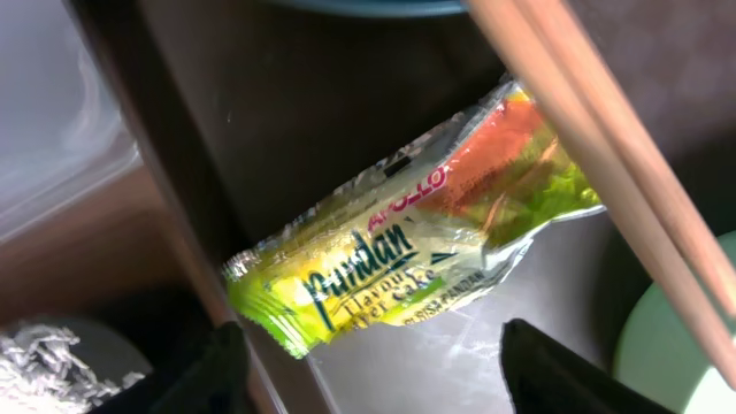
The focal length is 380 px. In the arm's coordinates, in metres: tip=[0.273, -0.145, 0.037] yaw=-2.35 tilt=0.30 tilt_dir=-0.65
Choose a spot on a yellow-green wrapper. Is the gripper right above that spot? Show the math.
Yellow-green wrapper: pixel (415, 239)
Going straight down, the gripper lands at: (372, 289)
Offset right in the image: about 0.014 m
Offset up in the image: about 0.018 m
Image right, in the arm's axes = (cos(yaw), sin(yaw)) = (cos(-2.35), sin(-2.35)) = (-0.703, -0.711)
Image up, in the arm's axes = (-sin(yaw), cos(yaw)) = (0.711, -0.703)
Move = offset right * image right + offset up * image up = 0.014 * (-0.703, -0.711) + 0.018 * (0.711, -0.703) = (0.003, -0.023) m
Goal = tip + move = (0.273, -0.145) + (0.003, -0.023) = (0.276, -0.168) m
Length of the move = sqrt(0.003^2 + (-0.023)^2) = 0.023 m
Lined up (within 0.02 m)? 0.023 >= 0.02, so no
